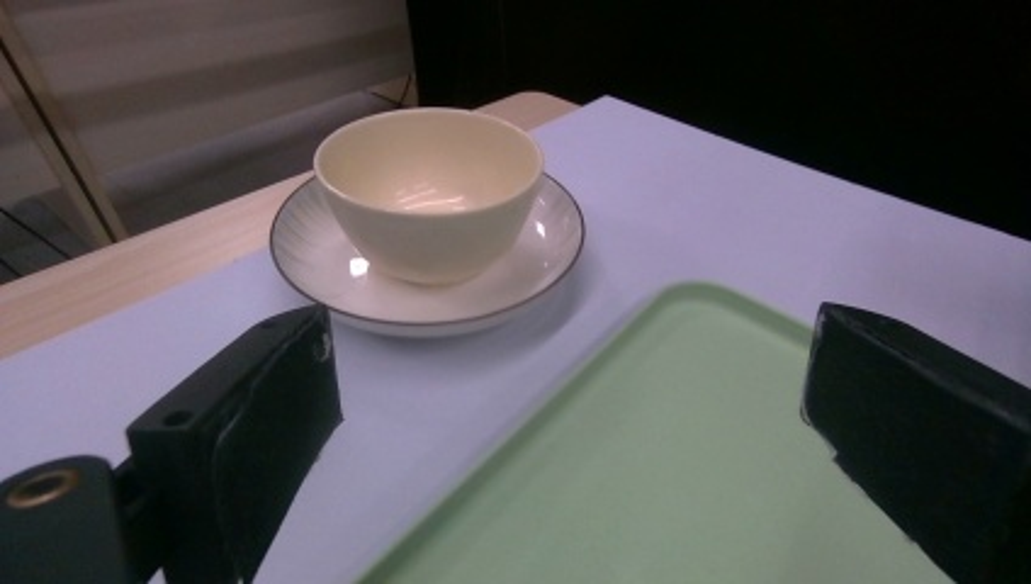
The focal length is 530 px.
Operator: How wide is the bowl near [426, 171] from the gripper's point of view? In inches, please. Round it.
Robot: approximately 4 in
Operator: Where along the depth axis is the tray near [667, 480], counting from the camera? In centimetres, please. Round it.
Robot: approximately 22 cm
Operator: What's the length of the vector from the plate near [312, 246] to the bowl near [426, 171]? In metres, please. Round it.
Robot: approximately 0.08 m
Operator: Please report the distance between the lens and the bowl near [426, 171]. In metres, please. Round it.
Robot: approximately 0.33 m
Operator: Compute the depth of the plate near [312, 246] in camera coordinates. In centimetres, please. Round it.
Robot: approximately 31 cm
